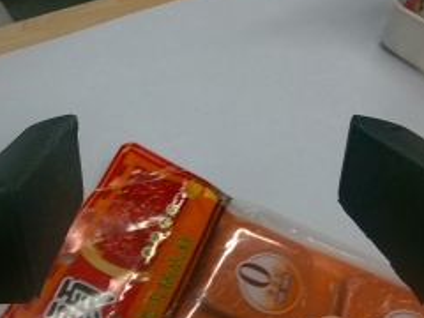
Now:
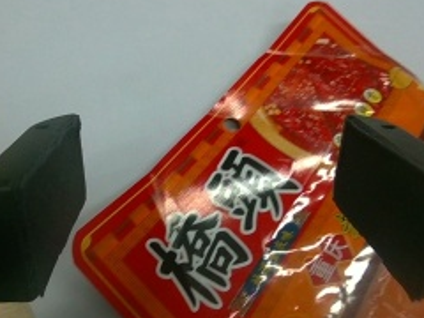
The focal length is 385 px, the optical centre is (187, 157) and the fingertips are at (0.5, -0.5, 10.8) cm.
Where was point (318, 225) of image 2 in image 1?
out of view
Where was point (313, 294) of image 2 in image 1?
out of view
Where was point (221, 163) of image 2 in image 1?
[57, 292]
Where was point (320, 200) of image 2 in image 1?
[128, 305]
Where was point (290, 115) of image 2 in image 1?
[111, 240]
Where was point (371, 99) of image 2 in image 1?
[171, 212]
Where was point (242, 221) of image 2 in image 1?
out of view
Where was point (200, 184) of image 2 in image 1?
[41, 314]
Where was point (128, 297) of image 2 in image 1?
out of view
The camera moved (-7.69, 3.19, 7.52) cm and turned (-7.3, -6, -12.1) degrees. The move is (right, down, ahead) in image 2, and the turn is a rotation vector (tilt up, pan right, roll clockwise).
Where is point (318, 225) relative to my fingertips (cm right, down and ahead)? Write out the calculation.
Same point in image 1: out of view, so can't triangulate
Estimated depth: about 14.6 cm
Right of the camera = (x - centre x) * depth / focal length = (318 - 187) * 14.6 / 385 = 5.0 cm
Down from the camera = (y - centre y) * depth / focal length = (225 - 157) * 14.6 / 385 = 2.6 cm
From the fingertips = (right, down, depth) - fingertips = (5.0, 2.6, 14.6) - (0.5, -0.5, 10.8) = (4.5, 3.1, 3.8) cm
Would the fingertips close on that exact spot? no
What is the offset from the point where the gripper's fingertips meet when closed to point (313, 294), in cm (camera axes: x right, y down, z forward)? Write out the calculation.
Same point in image 1: out of view, so can't triangulate
Estimated depth: about 13.1 cm
Right of the camera = (x - centre x) * depth / focal length = (313 - 187) * 13.1 / 385 = 4.3 cm
Down from the camera = (y - centre y) * depth / focal length = (294 - 157) * 13.1 / 385 = 4.7 cm
From the fingertips = (right, down, depth) - fingertips = (4.3, 4.7, 13.1) - (0.5, -0.5, 10.8) = (3.8, 5.2, 2.3) cm
Would the fingertips close on that exact spot? no
